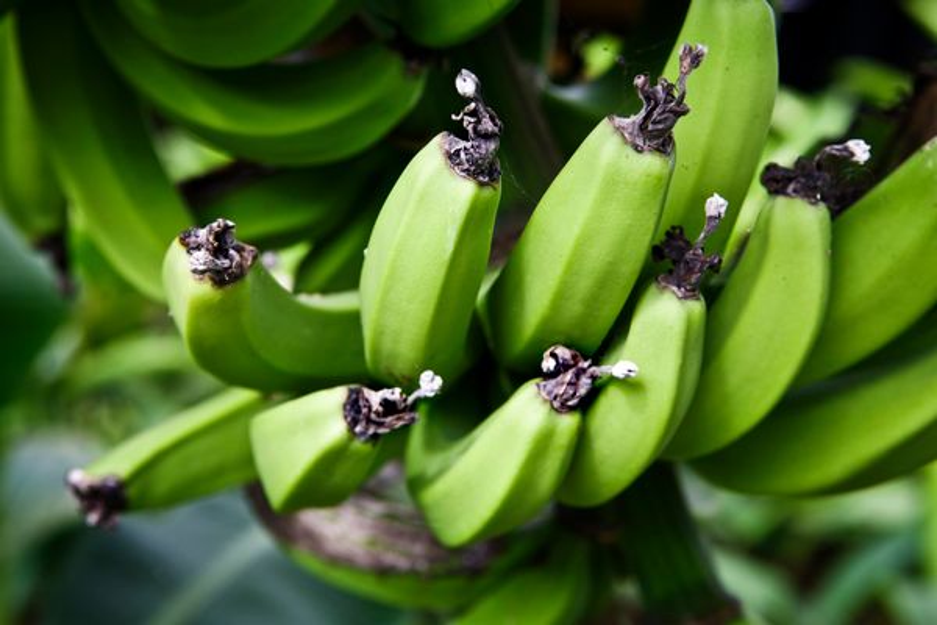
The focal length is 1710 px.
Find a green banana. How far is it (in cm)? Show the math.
Pixel: (591, 230)
Edge pixels: (509, 367), (697, 49)
Size in pixels = √((697 − 509)² + (367 − 49)²) = 369 px
True size ≈ 11.0 cm
Depth = focal length × true size / size in pixels = 1710 × 11.0 / 369 = 51.0 cm
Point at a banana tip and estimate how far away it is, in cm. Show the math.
Pixel: (97, 497)
Edge pixels: (69, 471), (117, 514)
Size in pixels = √((117 − 69)² + (514 − 471)²) = 64 px
True size ≈ 2.3 cm
Depth = focal length × true size / size in pixels = 1710 × 2.3 / 64 = 61.5 cm
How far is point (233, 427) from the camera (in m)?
0.626
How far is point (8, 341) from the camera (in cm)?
83.8
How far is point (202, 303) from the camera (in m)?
0.521
